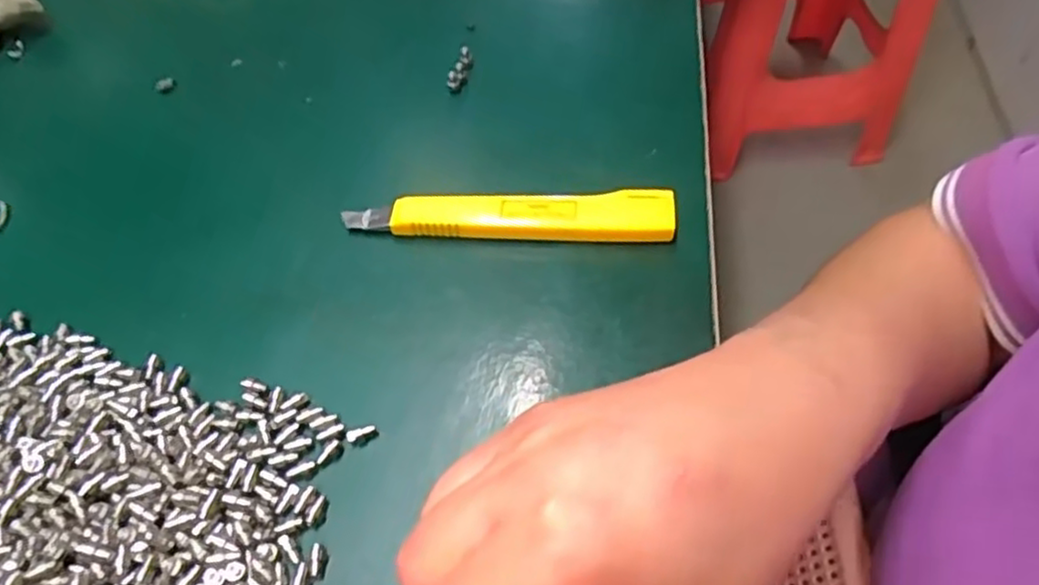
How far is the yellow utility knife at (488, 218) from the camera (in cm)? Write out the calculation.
Edge pixels: (341, 214), (675, 214)
Physical span parallel to the image plane ≈ 13.6 cm
Span in the image = 675 - 341 = 334 px
Focal length ≈ 710 px
Depth = focal length · physical span / span in the image = 710 · 13.6 / 334 = 28.9 cm
